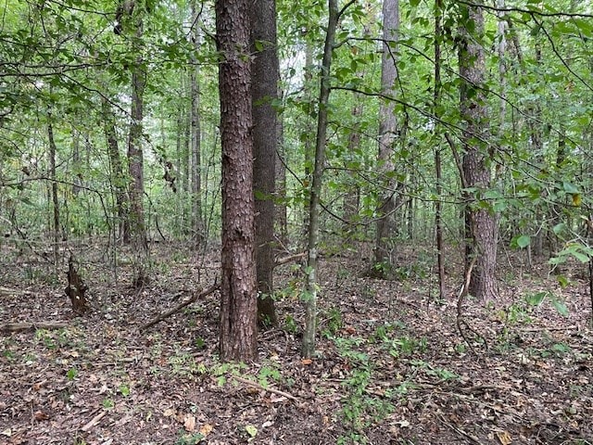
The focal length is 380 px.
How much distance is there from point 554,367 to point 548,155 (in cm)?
438

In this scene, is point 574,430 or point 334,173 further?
point 334,173

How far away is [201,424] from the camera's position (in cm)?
300

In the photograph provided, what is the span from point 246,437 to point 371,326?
8.09 feet

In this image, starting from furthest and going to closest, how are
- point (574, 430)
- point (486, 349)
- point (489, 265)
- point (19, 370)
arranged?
point (489, 265) → point (486, 349) → point (19, 370) → point (574, 430)

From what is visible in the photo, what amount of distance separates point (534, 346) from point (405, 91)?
328 centimetres

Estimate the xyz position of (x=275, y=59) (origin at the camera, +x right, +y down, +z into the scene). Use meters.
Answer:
(-0.25, -1.91, 4.52)

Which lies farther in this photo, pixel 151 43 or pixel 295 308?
pixel 295 308

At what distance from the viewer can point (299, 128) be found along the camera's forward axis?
6.36 metres

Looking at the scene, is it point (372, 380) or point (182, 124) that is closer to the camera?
point (372, 380)

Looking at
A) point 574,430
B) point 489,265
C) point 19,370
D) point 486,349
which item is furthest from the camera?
point 489,265

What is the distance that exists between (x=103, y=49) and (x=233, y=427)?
14.3 ft

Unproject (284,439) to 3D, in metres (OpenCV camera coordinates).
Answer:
(-0.09, 1.64, 2.91)

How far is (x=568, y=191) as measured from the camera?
6.32ft

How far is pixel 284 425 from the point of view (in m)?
3.05

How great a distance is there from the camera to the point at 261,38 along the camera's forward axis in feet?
14.3

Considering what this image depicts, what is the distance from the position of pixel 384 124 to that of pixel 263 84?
3.56 meters

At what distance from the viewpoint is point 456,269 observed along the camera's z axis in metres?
8.52

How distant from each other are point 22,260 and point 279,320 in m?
5.39

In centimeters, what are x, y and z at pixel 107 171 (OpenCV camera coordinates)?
(-284, -76, 575)

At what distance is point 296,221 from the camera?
7578 millimetres

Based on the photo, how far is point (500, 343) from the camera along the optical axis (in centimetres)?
452

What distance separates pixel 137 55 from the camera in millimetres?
4148
